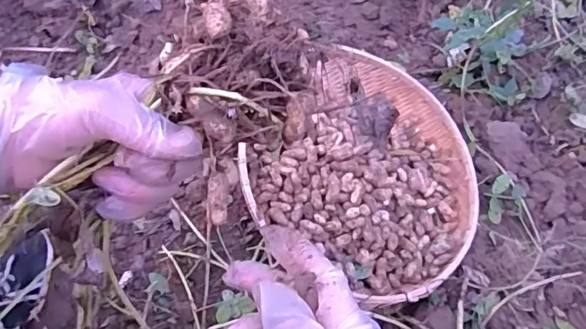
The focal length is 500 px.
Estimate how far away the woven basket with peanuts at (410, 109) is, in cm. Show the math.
Endpoints: (242, 143), (408, 302)
True size ≈ 34.3 cm
Size in pixels = √((408 − 242)² + (302 − 143)²) = 230 px
Depth = focal length × true size ÷ size in pixels = 500 × 34.3 ÷ 230 = 74.6 cm
